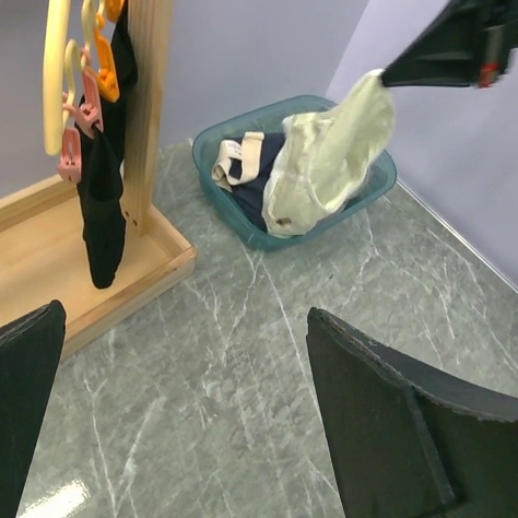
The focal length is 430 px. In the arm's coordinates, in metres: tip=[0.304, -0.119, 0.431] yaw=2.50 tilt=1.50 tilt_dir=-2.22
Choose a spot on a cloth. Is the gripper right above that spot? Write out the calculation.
Cloth: pixel (328, 153)
Going straight down, the gripper lands at: (135, 489)
Offset right in the image ≈ 0.176 m
Offset up in the image ≈ 0.316 m
Image right, in the arm's axes = (cos(yaw), sin(yaw)) = (cos(2.50), sin(2.50)) = (-0.801, 0.598)
Image up, in the arm's axes = (-sin(yaw), cos(yaw)) = (-0.598, -0.801)
Move = offset right * image right + offset up * image up = 0.176 * (-0.801, 0.598) + 0.316 * (-0.598, -0.801) = (-0.330, -0.148) m
New position = tip + move = (0.304, -0.119) + (-0.330, -0.148) = (-0.026, -0.267) m
Distance to move = sqrt((-0.330)^2 + (-0.148)^2) = 0.362 m
Lined up (within 0.02 m)? 0.362 >= 0.02, so no
